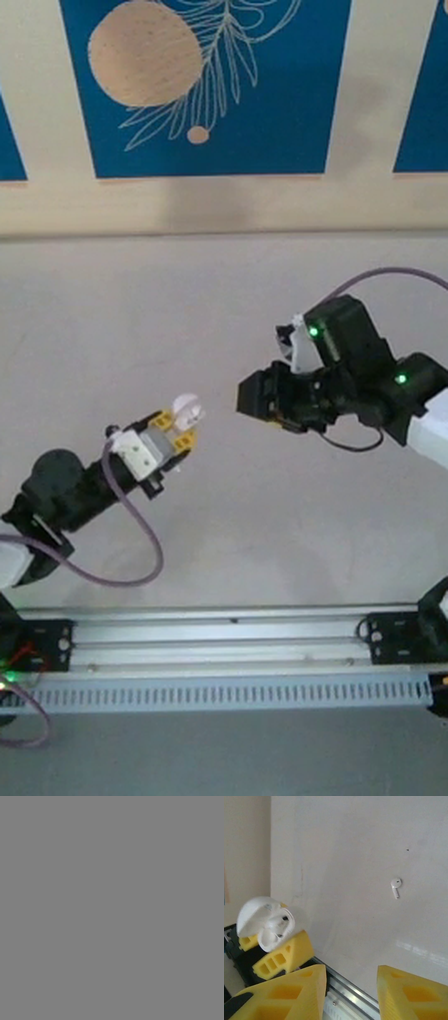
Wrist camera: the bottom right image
- What forward distance along the approach axis separates the fingertips from the metal rail near column 350, row 989?
- approx. 21.4 centimeters
- how far should the hand go to the side and up or down to be in front of the metal rail near column 350, row 989
- 0.1 centimeters left, then 27.3 centimeters down
- Please say whether the loose white earbud near column 395, row 887 lies to the right of the robot's hand. (yes/no)
- yes
- How far in the gripper's pointing direction does the loose white earbud near column 395, row 887 lie beyond the fingertips?
- approx. 20.8 centimeters
